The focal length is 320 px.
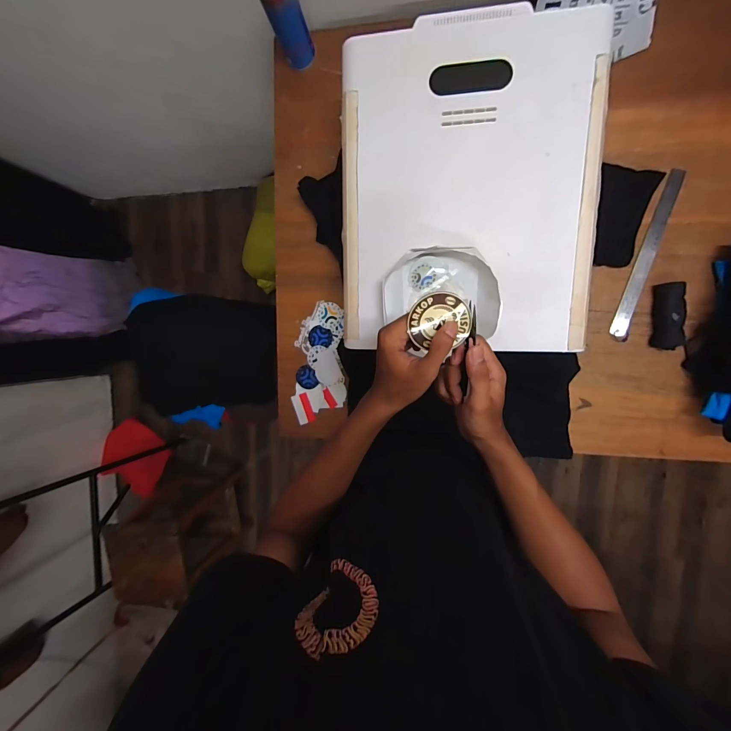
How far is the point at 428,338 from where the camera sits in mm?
351

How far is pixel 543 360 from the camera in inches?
26.03

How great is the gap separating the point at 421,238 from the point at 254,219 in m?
1.134

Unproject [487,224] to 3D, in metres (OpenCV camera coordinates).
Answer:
(0.197, -0.228, 0.518)

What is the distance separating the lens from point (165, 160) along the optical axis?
155.1cm

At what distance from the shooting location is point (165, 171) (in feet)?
5.225

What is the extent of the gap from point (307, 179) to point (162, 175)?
139.5cm

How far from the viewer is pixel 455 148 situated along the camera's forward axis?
1.678 feet

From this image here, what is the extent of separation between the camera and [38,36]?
100.6cm

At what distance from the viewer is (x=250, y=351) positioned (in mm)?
1850

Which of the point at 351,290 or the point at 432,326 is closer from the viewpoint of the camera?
the point at 432,326

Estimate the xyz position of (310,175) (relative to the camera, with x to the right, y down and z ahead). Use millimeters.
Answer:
(-125, -432, 728)

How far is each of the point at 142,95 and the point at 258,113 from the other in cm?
44.7

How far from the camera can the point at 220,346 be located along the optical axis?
5.419 feet

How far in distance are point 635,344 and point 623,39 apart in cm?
56.9

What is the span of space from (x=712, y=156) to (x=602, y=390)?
1.574ft

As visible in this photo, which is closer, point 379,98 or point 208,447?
point 379,98

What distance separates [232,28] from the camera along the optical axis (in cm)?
123.1

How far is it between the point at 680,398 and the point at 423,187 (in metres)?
0.669

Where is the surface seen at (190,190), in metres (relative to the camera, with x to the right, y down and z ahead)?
(-0.926, -0.931, 1.700)

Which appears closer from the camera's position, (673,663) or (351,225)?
(351,225)

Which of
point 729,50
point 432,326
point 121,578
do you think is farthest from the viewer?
point 121,578

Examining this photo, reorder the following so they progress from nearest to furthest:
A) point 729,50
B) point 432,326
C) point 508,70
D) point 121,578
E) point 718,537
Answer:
point 432,326 < point 508,70 < point 729,50 < point 121,578 < point 718,537
